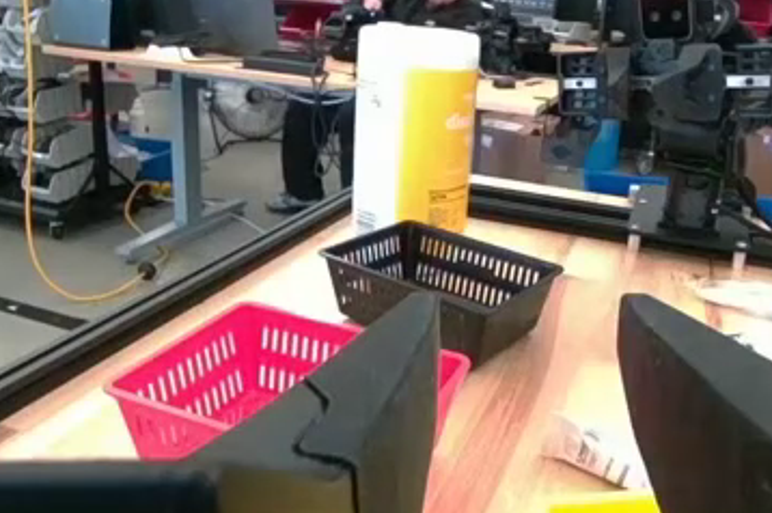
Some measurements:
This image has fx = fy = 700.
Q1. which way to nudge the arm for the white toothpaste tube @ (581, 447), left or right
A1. Right.

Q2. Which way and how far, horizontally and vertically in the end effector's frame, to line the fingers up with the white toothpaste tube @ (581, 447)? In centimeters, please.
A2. 5.0 cm right; 19.7 cm down.

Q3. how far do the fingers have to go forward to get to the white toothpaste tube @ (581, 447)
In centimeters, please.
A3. ~21.8 cm.

